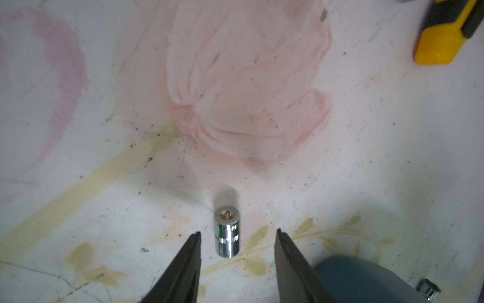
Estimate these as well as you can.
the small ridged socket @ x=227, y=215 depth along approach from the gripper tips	2.0cm
